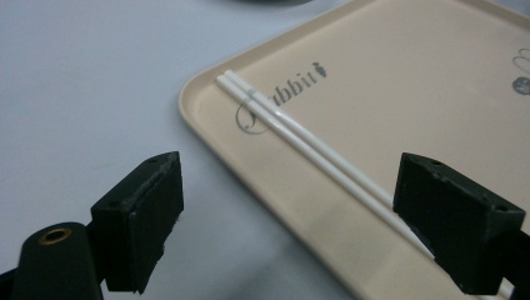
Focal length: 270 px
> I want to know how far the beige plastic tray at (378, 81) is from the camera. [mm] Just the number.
242
